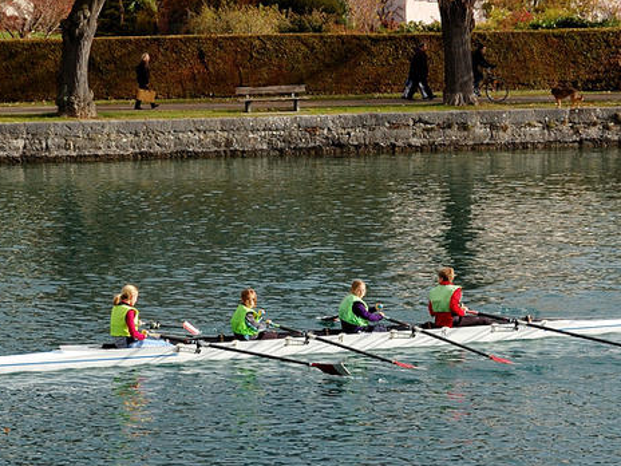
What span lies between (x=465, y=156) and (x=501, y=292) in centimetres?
2174

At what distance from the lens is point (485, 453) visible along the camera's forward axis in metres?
21.3

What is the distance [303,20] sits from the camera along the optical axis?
63.7 metres

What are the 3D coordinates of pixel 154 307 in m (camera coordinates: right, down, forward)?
(-2.96, 1.41, 30.16)

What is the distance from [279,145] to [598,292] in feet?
76.4

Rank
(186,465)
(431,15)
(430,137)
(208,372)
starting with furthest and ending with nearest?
(431,15), (430,137), (208,372), (186,465)

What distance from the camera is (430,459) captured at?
69.2 feet

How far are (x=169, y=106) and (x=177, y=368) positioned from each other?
3246cm

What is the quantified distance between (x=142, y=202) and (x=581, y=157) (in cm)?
1639

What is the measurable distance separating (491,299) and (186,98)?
30976mm

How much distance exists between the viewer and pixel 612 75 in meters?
61.5

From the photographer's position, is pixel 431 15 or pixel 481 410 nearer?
pixel 481 410

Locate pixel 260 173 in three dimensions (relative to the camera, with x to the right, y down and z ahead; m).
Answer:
(-1.55, -1.84, 49.29)

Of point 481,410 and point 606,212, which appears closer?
point 481,410

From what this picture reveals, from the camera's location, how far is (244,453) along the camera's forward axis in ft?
70.2

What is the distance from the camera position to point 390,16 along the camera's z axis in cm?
7334

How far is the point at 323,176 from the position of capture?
1907 inches

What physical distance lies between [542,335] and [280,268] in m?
7.92

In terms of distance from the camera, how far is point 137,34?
2951 inches

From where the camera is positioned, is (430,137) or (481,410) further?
(430,137)

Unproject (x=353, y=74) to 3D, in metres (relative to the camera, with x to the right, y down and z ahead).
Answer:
(1.64, -5.98, 60.21)

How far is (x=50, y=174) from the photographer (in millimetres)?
49355

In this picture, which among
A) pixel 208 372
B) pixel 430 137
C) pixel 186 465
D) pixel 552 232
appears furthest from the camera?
pixel 430 137
